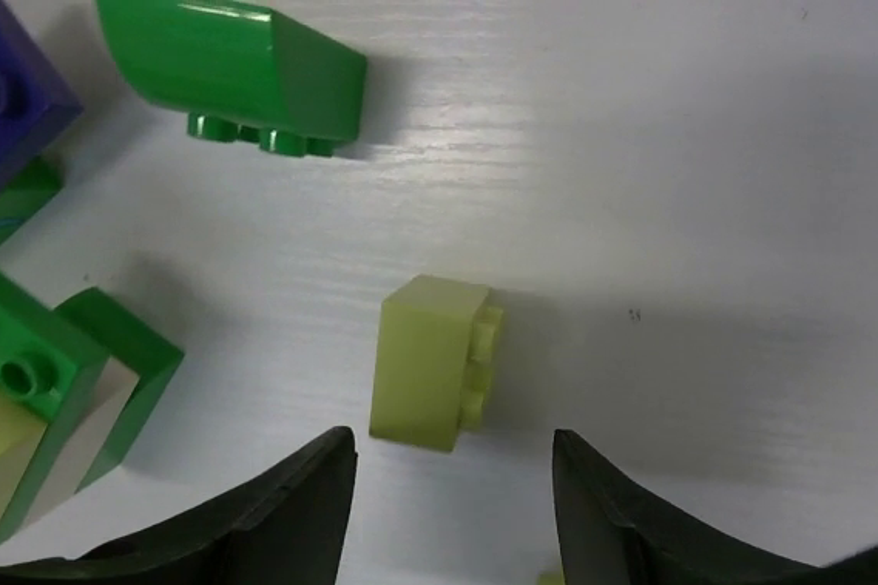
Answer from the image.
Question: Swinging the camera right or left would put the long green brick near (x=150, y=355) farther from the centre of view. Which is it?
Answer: Right.

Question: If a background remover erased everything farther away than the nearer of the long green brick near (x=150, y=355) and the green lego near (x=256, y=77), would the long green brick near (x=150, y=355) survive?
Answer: No.

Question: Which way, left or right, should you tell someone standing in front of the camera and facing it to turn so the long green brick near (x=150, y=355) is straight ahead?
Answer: Right.

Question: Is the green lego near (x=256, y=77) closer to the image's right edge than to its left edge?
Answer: No.

